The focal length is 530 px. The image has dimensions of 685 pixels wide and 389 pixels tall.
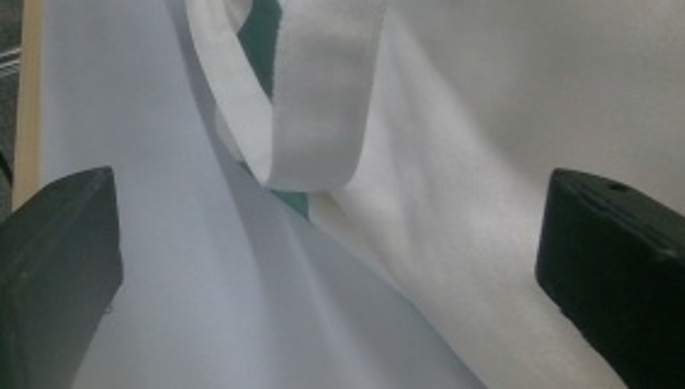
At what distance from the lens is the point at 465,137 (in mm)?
164

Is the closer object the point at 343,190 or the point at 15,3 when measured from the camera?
the point at 343,190

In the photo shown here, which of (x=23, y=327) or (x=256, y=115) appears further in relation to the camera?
(x=256, y=115)

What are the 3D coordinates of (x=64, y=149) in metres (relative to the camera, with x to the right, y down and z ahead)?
(-0.158, -0.025, 0.282)

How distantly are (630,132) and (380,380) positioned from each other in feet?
0.469

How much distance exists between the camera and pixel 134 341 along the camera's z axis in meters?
0.230

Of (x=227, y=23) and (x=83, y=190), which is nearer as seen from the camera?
(x=83, y=190)

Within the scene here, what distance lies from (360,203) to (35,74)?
252 millimetres

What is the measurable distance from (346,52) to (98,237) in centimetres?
6.6

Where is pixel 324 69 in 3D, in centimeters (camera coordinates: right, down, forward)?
(-0.4, -2.9, 12.1)

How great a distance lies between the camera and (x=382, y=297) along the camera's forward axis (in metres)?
0.242

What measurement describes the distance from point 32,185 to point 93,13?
0.135m

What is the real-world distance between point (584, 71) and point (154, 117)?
0.758 feet

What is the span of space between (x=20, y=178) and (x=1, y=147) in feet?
3.161

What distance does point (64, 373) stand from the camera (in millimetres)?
74

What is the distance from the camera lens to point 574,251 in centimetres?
9.1

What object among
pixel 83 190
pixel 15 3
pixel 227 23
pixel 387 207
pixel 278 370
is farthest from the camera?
pixel 15 3

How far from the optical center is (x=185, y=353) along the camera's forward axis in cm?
22.8

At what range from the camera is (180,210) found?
26.4 cm

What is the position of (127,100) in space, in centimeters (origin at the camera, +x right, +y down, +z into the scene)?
(-12.8, -5.6, 29.9)

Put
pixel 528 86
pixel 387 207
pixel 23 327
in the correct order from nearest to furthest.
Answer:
1. pixel 23 327
2. pixel 528 86
3. pixel 387 207

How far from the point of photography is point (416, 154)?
17.7 cm

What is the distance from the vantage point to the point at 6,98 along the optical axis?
112.7 cm
